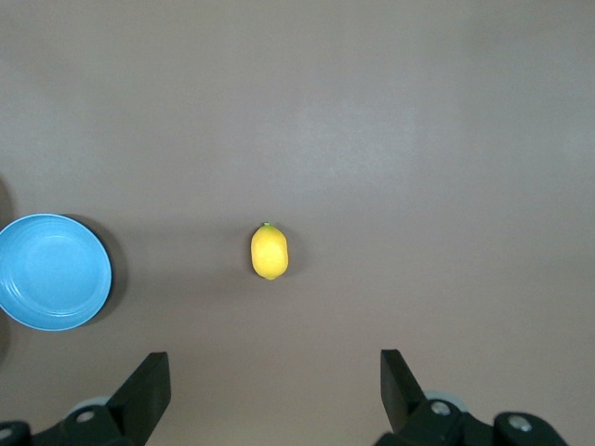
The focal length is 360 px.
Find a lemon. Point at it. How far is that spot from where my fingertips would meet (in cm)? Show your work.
Where the fingertips would meet: at (276, 355), depth ~ 16.4 cm
Lemon: at (269, 252), depth ~ 56.1 cm
Forward = object depth - fingertip depth = 56.1 - 16.4 = 39.7 cm
Right of the fingertips ~ -3.7 cm
Down from the fingertips ~ -1.7 cm
Distance = sqrt(forward**2 + right**2 + down**2) = sqrt(39.7**2 + (-3.7)**2 + (-1.7)**2) = 39.9 cm
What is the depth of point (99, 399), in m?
0.641
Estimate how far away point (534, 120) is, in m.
0.607
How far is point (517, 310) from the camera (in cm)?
64.9
